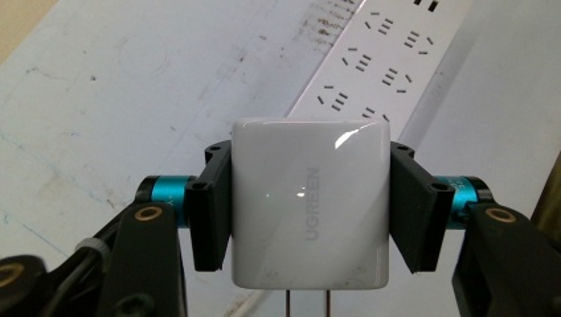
the strip at column 384, row 60 depth from viewpoint: 24.6 cm
measured distance the strip at column 384, row 60 to the surface at column 310, row 78: 6.8 cm
dist the surface at column 99, row 215 to the surface at column 105, row 111: 10.0 cm
the surface at column 314, row 50 camera range: 28.2 cm
depth to the surface at column 105, row 111: 27.7 cm
distance between the surface at column 331, row 115 and the surface at column 314, row 50: 8.5 cm
camera depth of the surface at column 331, row 115: 23.6 cm
